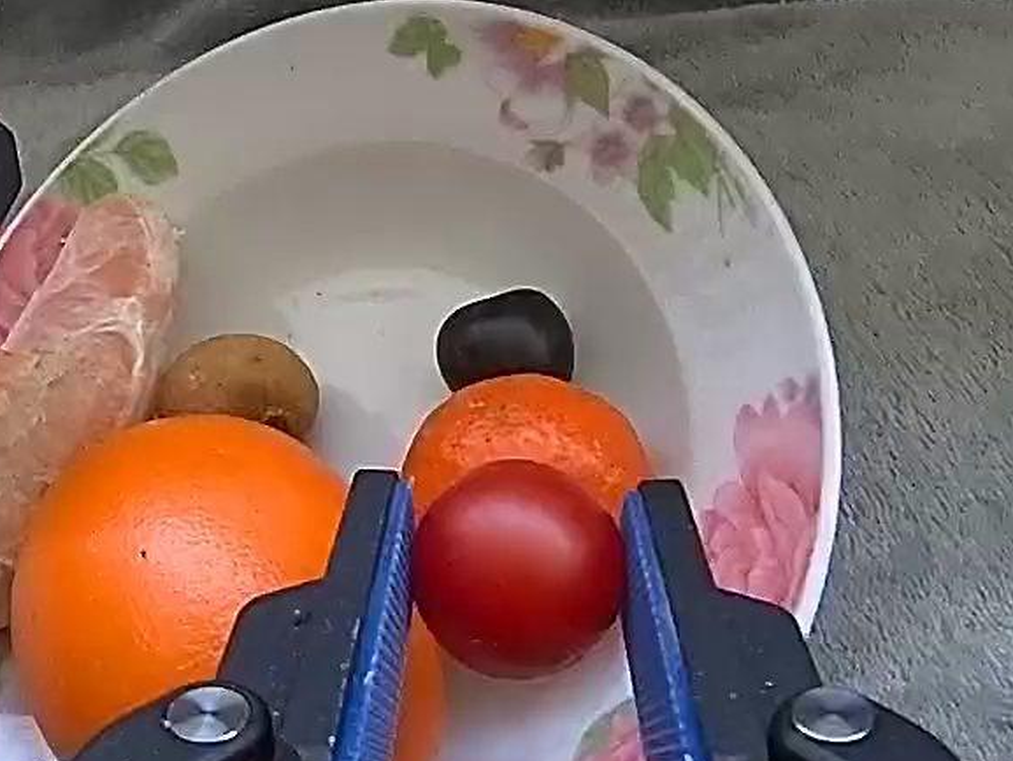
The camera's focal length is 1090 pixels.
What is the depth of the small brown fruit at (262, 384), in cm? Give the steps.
True size: about 2.9 cm
Edge pixels: (164, 369), (318, 394)
Apparent size = sqrt((318 - 164)^2 + (394 - 369)^2) = 156 px
Depth = focal length * true size / apparent size = 1090 * 2.9 / 156 = 20.3 cm
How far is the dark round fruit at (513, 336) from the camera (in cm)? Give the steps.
True size: about 2.3 cm
Edge pixels: (436, 344), (571, 331)
Apparent size = sqrt((571 - 436)^2 + (344 - 331)^2) = 136 px
Depth = focal length * true size / apparent size = 1090 * 2.3 / 136 = 18.4 cm
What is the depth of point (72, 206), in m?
0.220
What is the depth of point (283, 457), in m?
0.158
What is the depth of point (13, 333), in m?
0.194
